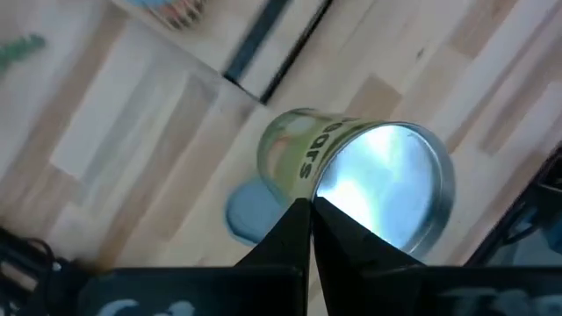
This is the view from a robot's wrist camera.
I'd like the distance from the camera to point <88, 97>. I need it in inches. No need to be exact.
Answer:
Point <88, 97> sits about 13in away.
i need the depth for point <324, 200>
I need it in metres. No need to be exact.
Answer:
About 0.10m from the camera.
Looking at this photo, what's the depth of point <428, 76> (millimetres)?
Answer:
Around 323mm.
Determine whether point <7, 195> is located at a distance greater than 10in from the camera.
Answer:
Yes.
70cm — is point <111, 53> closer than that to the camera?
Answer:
Yes.
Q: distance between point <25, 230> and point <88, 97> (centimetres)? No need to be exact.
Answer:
roughly 19cm
